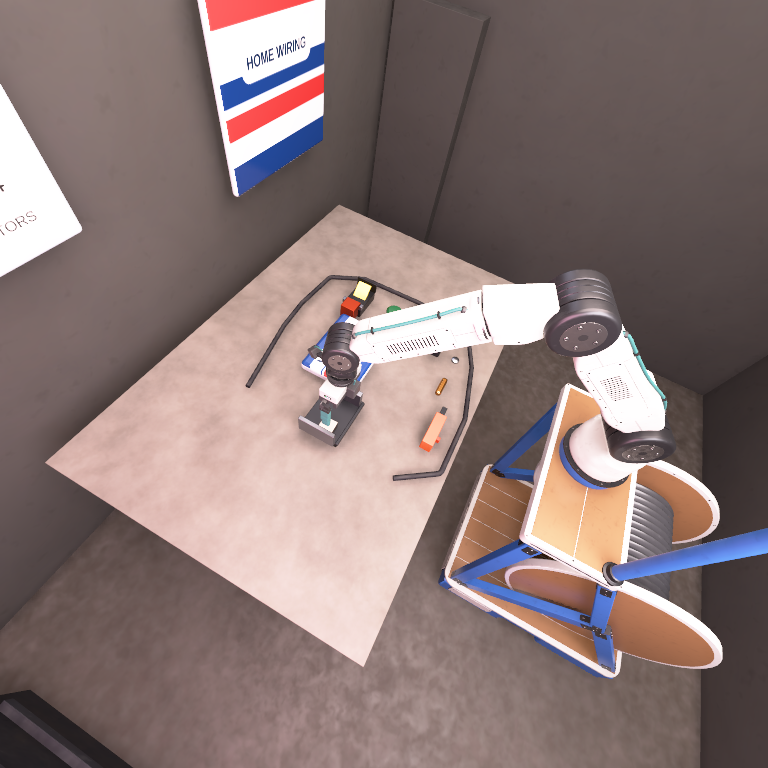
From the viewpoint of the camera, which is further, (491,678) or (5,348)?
(491,678)

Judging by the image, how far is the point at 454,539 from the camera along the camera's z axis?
159.5cm

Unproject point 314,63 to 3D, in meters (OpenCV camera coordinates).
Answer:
(-0.230, -1.062, 1.283)

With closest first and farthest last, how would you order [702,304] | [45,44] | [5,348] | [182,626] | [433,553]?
[45,44], [5,348], [182,626], [433,553], [702,304]

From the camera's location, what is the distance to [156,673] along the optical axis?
131.4 centimetres

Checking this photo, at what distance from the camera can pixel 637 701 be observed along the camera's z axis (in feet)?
4.84

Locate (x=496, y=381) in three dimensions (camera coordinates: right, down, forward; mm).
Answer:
(646, -14, 2222)

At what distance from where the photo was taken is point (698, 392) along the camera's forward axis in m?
2.40

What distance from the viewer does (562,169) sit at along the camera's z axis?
1.88 m

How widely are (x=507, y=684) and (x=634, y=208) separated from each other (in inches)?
84.26

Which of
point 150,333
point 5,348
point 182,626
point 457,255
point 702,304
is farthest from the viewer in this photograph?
point 457,255

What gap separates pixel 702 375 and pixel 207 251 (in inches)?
107.21

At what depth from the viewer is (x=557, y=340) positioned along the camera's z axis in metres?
0.62

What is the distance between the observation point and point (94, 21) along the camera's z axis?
77.6cm

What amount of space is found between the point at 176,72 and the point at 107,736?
193.5cm

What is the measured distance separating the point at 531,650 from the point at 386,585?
1.00 meters

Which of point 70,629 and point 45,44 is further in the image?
point 70,629

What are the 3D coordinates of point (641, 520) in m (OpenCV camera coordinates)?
(0.794, 0.421, 1.194)

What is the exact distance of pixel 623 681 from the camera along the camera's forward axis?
150.4cm

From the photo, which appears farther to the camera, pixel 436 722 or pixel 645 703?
pixel 645 703

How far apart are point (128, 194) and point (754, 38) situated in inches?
82.48

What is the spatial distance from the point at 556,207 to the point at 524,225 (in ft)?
0.61

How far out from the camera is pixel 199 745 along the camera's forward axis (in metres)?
1.24
